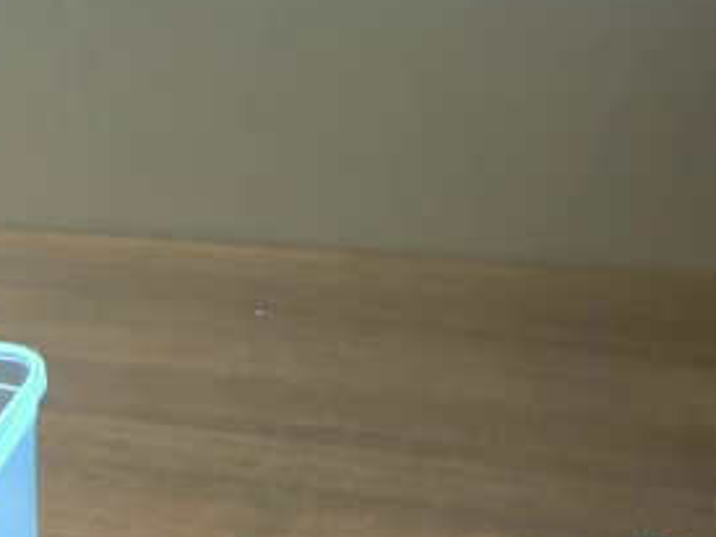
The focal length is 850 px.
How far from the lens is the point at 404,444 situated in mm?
434

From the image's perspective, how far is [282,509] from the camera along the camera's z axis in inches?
15.00

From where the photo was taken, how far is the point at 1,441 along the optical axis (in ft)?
0.820

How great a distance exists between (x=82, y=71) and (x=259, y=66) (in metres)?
0.128

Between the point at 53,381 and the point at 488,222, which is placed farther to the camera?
the point at 488,222

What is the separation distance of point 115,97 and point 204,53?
73mm

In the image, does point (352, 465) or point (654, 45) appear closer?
point (352, 465)

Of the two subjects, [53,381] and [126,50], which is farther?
[126,50]

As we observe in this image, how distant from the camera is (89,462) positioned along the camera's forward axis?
39.2 centimetres

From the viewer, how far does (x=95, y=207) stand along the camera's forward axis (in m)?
0.628

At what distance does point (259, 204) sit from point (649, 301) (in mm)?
276

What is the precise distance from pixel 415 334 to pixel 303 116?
177 mm

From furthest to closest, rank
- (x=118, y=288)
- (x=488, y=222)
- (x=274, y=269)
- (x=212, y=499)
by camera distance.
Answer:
(x=488, y=222)
(x=274, y=269)
(x=118, y=288)
(x=212, y=499)

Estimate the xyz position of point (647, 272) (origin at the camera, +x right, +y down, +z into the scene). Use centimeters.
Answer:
(20.2, 0.3, 64.9)

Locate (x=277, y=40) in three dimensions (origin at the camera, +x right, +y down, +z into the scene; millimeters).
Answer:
(-56, -156, 577)

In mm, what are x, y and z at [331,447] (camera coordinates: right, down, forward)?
(-14, 89, 427)

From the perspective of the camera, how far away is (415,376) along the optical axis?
493mm

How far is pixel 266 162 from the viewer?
61.6 centimetres

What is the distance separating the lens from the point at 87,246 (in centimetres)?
61.0

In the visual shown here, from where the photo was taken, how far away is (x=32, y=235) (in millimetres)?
617

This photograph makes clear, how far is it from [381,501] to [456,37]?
12.75 inches

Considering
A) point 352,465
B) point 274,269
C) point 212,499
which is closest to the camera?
point 212,499

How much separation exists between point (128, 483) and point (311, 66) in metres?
0.322
